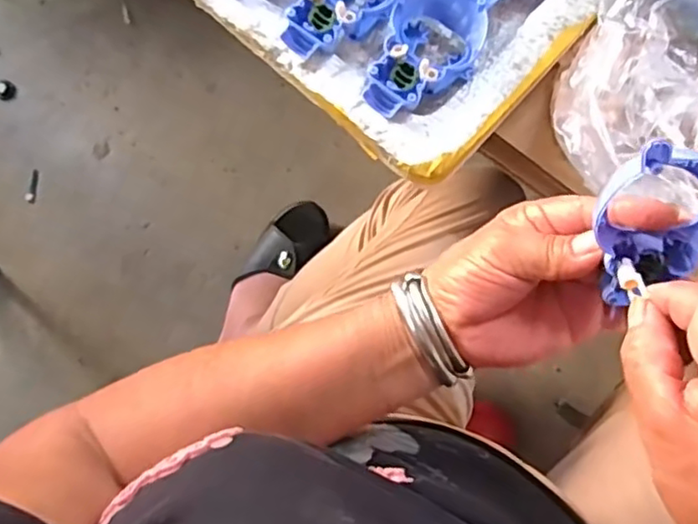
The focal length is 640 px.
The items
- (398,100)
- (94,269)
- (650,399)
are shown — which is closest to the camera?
(650,399)

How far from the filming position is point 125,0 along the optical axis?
3.153 feet

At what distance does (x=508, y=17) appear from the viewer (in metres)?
0.413

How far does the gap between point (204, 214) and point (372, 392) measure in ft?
2.041

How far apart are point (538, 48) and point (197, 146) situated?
2.106 feet

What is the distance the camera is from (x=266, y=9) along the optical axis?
1.343 feet

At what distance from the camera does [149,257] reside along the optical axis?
0.897 metres

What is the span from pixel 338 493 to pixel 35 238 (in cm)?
79.0

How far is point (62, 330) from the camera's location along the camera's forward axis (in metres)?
0.889

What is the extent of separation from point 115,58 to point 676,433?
0.938m

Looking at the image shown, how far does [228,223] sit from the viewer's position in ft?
2.944

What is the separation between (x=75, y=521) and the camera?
0.275 meters

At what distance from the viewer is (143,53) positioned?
3.158 ft

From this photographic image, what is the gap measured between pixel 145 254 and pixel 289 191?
0.210 meters

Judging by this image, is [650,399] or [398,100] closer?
[650,399]

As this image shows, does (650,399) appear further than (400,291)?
No

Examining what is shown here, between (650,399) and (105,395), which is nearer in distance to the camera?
(650,399)

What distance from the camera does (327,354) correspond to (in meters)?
0.329

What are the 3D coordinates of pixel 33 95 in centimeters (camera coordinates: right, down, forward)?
(-44.6, -24.5, 95.6)

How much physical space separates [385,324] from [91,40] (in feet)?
2.721

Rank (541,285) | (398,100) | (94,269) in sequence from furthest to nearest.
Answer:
(94,269) > (398,100) > (541,285)

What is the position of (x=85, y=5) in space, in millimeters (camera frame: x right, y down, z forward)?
(-384, -385, 965)

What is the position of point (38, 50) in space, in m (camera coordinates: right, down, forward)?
(-0.446, -0.313, 0.963)
